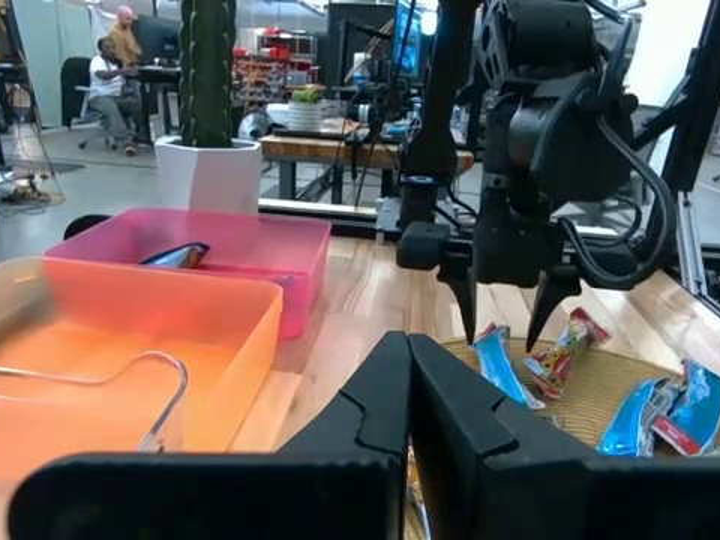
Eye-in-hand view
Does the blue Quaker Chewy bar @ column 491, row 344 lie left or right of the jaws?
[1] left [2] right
[2]

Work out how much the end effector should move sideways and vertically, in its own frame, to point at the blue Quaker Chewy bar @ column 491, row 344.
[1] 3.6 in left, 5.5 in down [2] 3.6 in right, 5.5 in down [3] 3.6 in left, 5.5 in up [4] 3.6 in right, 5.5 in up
[2]

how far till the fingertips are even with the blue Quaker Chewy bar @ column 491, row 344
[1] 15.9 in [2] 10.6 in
[2]

